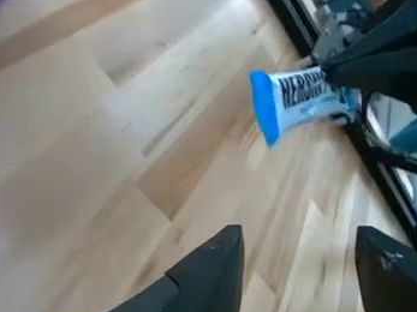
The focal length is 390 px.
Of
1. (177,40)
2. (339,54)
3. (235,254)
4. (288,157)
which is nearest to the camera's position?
(235,254)

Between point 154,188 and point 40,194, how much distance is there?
0.077 meters

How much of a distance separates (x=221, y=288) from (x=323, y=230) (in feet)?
1.296

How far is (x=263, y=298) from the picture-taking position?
320 mm

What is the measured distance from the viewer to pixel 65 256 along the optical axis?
0.715ft

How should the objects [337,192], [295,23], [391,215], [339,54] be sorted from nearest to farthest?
[339,54] < [337,192] < [295,23] < [391,215]

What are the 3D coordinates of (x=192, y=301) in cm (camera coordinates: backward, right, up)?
(-6.3, -0.2, -2.4)

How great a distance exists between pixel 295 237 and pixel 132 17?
25.1cm

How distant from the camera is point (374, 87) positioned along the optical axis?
203 millimetres

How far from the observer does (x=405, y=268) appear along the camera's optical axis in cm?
7.0

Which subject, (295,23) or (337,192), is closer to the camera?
(337,192)

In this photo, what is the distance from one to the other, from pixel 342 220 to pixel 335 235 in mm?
38

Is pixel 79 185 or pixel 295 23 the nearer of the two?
pixel 79 185

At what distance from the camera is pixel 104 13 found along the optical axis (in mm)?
301

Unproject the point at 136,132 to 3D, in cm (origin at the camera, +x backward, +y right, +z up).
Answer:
(-28.4, -4.9, 1.6)

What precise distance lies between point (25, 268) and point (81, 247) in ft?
0.100

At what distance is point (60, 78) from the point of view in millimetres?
255

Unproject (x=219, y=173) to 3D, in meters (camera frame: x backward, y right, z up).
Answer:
(-0.336, 0.010, -0.015)

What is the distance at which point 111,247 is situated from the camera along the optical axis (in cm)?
23.8

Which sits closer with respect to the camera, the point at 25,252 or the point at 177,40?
the point at 25,252

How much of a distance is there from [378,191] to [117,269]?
526 mm

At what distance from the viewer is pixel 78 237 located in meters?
0.226

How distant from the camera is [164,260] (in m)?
0.262
